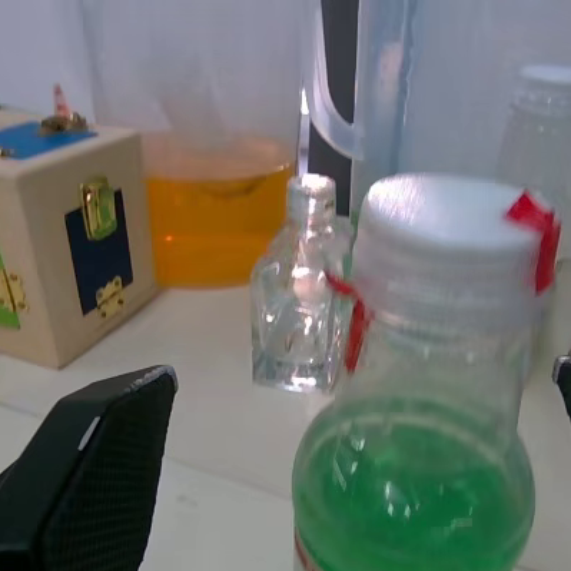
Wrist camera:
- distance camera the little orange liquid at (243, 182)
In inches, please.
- ~17.4 inches
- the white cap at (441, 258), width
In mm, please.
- ~33 millimeters
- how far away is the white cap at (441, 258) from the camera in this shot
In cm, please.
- ~9.5 centimeters
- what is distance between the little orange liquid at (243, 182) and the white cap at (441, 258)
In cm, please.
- ~37.1 centimeters
